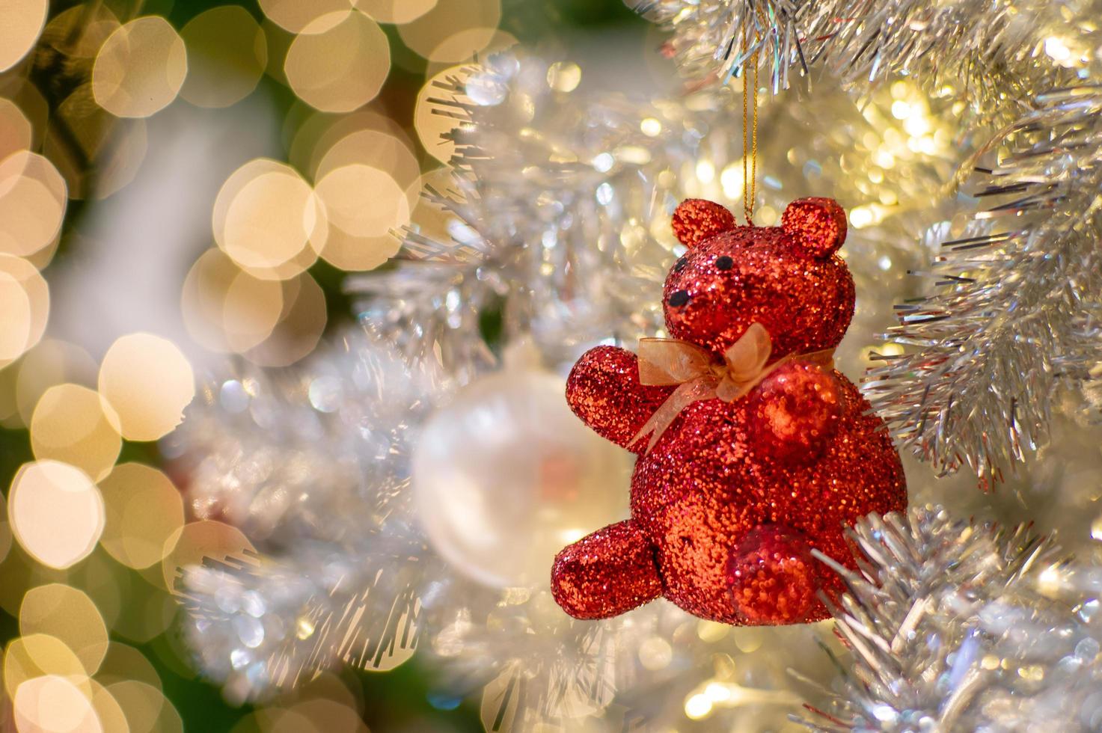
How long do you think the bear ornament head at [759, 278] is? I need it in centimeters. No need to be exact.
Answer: About 4 cm.
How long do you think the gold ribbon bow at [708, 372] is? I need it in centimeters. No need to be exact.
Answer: About 4 cm.
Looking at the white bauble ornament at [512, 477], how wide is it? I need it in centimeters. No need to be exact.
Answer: My estimate is 5 cm.
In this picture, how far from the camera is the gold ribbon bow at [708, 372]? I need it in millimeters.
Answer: About 238 mm from the camera.
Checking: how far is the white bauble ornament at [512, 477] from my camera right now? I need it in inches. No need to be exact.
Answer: 12 in, roughly.
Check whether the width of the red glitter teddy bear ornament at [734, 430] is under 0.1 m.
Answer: yep
